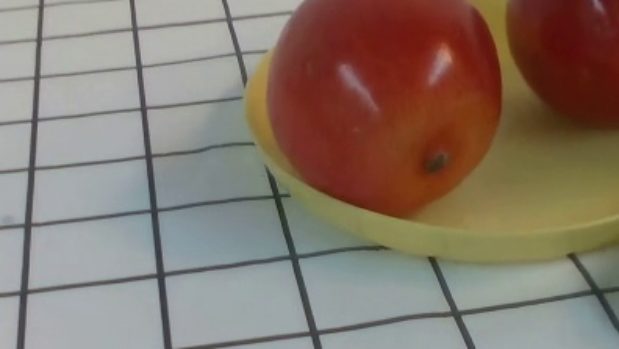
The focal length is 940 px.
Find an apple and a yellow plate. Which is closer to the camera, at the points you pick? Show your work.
Apple: at (383, 68), depth ≈ 28.6 cm
Yellow plate: at (557, 188), depth ≈ 34.4 cm
Depths: 28.6 < 34.4
Closer: apple
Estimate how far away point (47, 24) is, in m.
0.466
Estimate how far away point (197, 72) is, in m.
0.424
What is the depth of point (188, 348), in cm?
29.6
